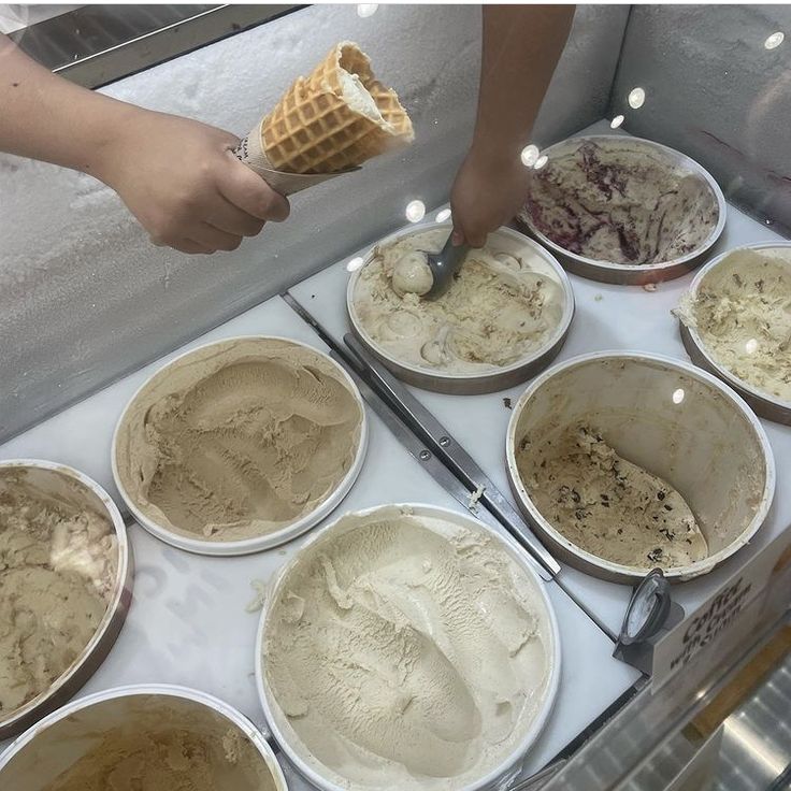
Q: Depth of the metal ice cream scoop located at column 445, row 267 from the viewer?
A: About 47.3 inches.
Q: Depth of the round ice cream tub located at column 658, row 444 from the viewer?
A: About 46.8 inches.
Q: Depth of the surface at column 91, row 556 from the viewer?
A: About 40.6 inches.
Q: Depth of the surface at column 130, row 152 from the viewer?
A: About 34.6 inches.
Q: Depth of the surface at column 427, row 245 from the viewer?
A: About 48.2 inches.
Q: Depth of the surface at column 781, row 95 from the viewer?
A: About 47.5 inches.
